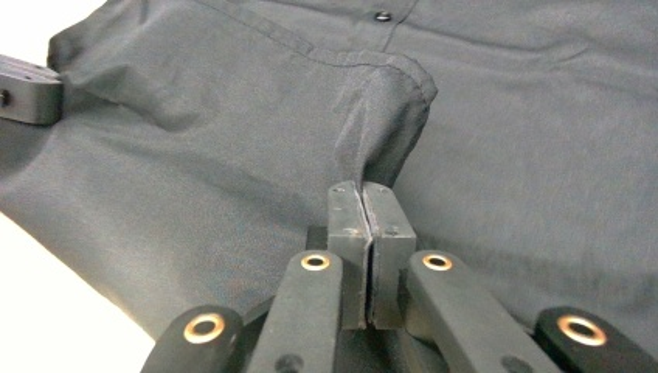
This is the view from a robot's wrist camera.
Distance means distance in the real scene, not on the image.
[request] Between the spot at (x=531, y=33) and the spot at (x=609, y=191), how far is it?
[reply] 106 millimetres.
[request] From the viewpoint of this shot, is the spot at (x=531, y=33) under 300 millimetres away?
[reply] Yes.
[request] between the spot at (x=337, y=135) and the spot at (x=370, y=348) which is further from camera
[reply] The spot at (x=337, y=135).
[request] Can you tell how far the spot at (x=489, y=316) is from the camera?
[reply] 56 millimetres.
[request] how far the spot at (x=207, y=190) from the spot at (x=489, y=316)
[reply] 146 millimetres.
